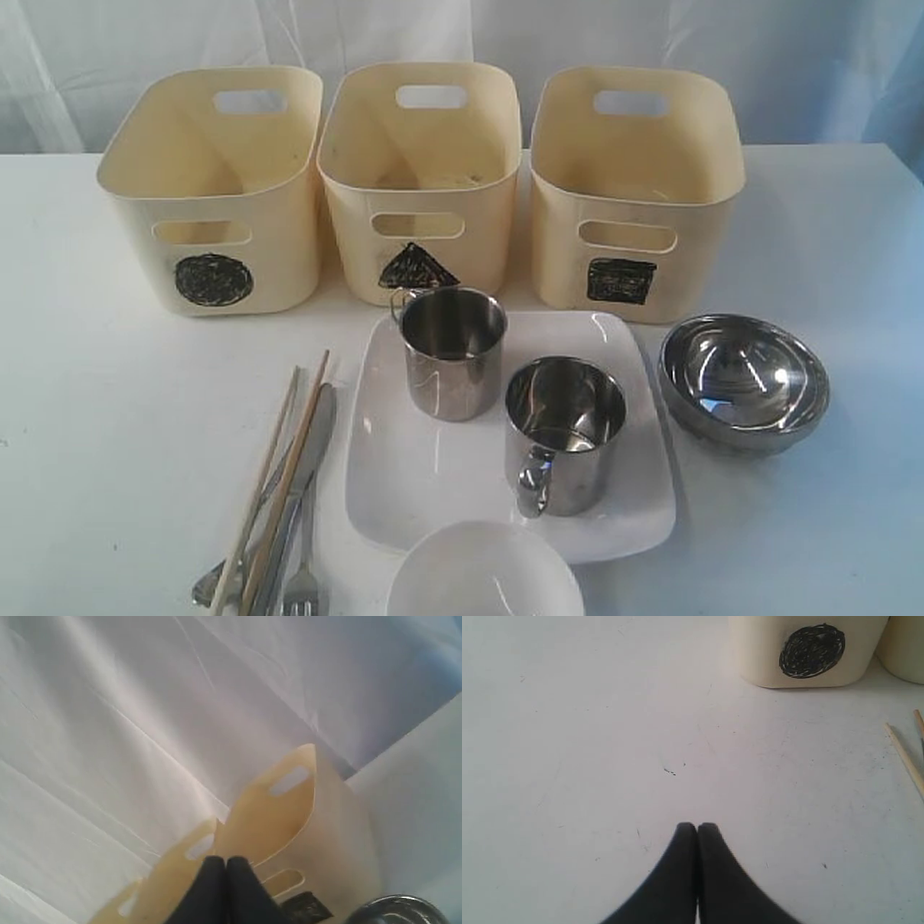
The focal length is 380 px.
- Q: lateral offset of the square bin at (331, 847) from the end effector's fingertips. Report lengths in cm. Digits only. Use signs: + is left.
= -12.2
- How far does the TCP still need to travel forward to reach the level of the square bin at (331, 847) in cm? Digits only.
= 23.6
